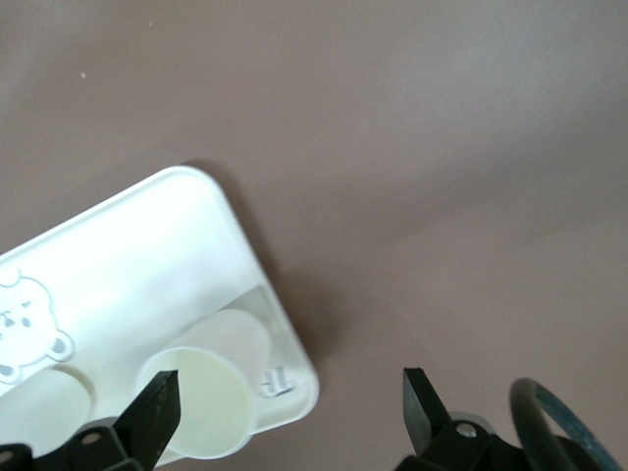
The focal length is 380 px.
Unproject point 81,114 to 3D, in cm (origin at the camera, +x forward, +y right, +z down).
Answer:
(27.9, -17.4, -9.1)

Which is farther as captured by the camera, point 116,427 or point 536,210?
point 536,210

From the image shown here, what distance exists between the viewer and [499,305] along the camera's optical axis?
27.4cm

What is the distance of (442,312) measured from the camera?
280 mm

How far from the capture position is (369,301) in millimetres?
285

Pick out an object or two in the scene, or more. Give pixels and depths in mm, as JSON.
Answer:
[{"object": "free cup", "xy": [201, 407], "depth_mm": 217}]

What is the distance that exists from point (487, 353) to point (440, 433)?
20.5 centimetres

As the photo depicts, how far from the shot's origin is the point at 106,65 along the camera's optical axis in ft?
0.883

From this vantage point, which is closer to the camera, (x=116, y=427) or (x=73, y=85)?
(x=116, y=427)

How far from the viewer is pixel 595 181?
0.816ft

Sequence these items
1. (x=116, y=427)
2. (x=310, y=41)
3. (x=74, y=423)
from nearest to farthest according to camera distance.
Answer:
1. (x=116, y=427)
2. (x=310, y=41)
3. (x=74, y=423)

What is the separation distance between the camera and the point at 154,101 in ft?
0.889

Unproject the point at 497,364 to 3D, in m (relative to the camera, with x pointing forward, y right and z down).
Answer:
(0.284, 0.136, 0.096)

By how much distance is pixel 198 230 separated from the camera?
28.3cm

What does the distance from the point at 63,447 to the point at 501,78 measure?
28.3 cm

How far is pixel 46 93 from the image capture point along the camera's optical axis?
0.914ft

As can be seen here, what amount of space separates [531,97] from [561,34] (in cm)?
3.9

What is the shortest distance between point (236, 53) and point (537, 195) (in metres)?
0.225
